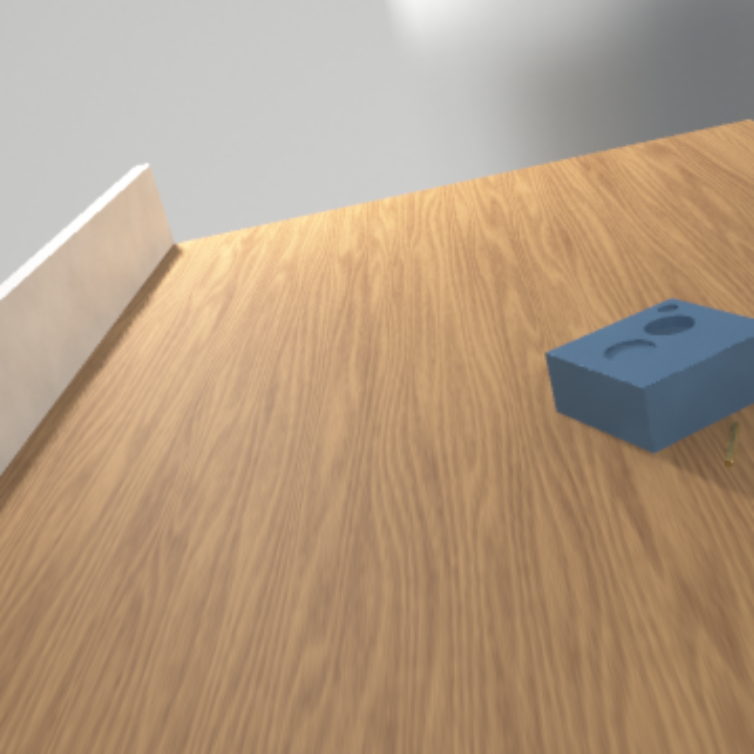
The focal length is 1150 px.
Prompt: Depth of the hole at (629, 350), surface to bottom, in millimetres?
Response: 3 mm.

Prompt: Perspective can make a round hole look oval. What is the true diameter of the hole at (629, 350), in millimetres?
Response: 37 mm.

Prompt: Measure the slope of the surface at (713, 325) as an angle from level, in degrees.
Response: 0 degrees.

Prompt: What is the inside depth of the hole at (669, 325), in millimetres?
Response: 9 mm.

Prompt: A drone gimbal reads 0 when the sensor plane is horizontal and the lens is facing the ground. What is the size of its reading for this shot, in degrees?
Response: 70 degrees.

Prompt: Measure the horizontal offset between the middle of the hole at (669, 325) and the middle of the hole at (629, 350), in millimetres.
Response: 47 mm.

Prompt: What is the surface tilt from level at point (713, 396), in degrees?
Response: 90 degrees.

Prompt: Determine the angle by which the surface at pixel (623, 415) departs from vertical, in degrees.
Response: 0 degrees.

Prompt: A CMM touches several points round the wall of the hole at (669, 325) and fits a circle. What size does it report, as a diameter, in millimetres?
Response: 38 mm.

